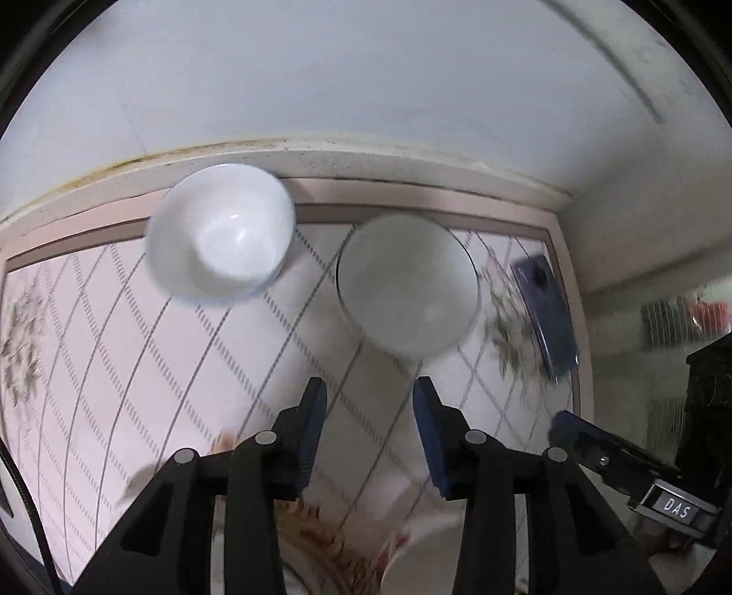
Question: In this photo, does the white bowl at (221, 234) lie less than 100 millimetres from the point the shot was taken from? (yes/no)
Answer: No.

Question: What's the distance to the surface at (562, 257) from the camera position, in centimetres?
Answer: Close to 34.7 centimetres.

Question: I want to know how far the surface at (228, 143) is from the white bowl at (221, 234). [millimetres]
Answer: I'd say 90 millimetres.

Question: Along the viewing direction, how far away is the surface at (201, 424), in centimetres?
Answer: 19.4 centimetres or so.

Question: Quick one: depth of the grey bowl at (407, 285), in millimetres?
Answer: Looks like 267 millimetres.

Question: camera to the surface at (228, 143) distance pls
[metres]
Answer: That's 0.209 metres.

